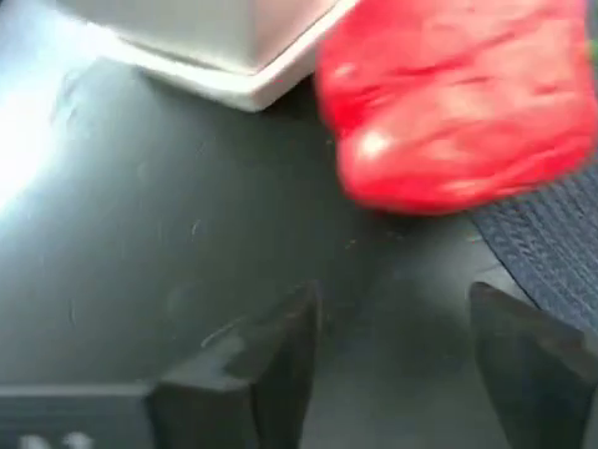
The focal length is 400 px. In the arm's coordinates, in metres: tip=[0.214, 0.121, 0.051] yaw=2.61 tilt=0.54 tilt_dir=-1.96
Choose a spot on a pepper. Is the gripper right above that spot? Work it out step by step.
Pepper: pixel (461, 119)
Going straight down, the gripper lands at: (395, 299)
Gap right in the image ≈ 0.016 m
Gap up in the image ≈ 0.041 m
Image right, in the arm's axes = (cos(yaw), sin(yaw)) = (cos(2.61), sin(2.61)) = (-0.862, 0.507)
Image up, in the arm's axes = (-sin(yaw), cos(yaw)) = (-0.507, -0.862)
Move = gap right · image right + gap up · image up = 0.016 · (-0.862, 0.507) + 0.041 · (-0.507, -0.862) = (-0.035, -0.027) m
New position = tip + move = (0.214, 0.121) + (-0.035, -0.027) = (0.179, 0.094) m
Length of the move = √((-0.035)² + (-0.027)²) = 0.044 m
Lined up (within 0.02 m)? 0.044 ≥ 0.02, so no
